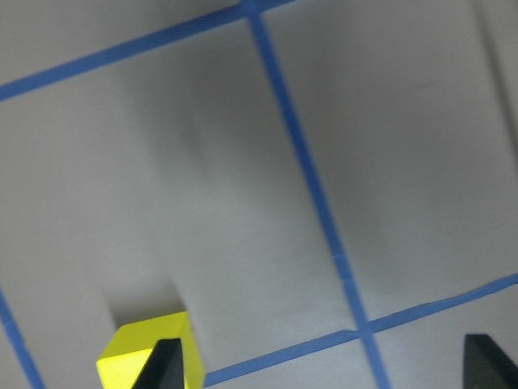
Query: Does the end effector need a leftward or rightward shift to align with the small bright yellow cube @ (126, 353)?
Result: left
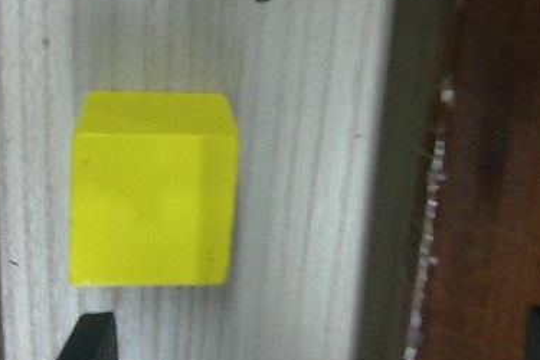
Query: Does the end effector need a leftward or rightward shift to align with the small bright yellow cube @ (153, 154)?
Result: left
